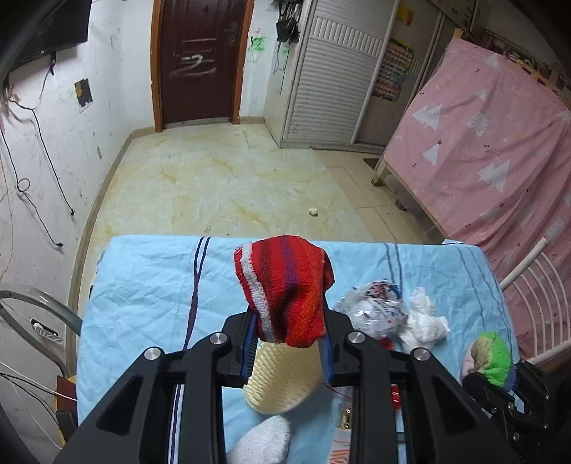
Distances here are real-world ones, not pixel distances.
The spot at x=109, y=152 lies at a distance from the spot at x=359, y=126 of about 2.31 metres.
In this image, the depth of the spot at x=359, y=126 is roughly 1.89 metres.
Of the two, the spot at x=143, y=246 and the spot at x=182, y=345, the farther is the spot at x=143, y=246.
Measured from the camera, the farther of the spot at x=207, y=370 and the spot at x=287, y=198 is the spot at x=287, y=198.
